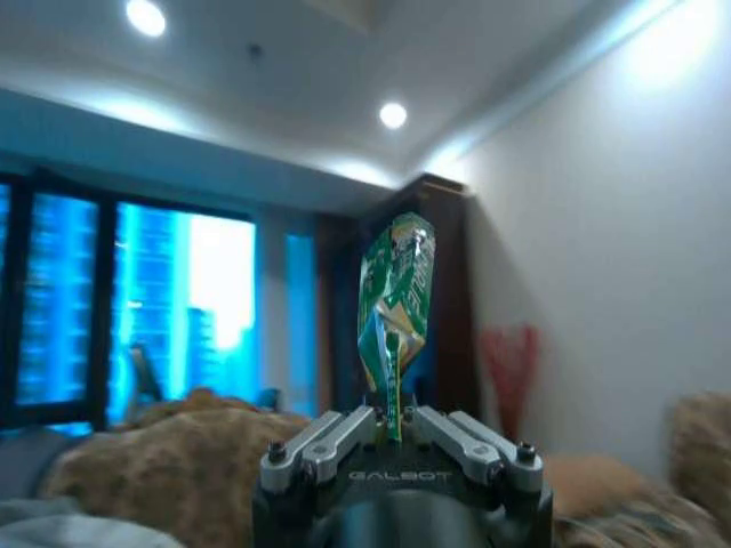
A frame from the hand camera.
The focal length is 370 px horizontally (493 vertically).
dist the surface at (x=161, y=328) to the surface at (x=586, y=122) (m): 3.1
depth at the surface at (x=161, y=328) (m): 2.9
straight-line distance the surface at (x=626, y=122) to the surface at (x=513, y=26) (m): 0.8
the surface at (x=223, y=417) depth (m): 1.5
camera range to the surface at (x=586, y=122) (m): 2.1
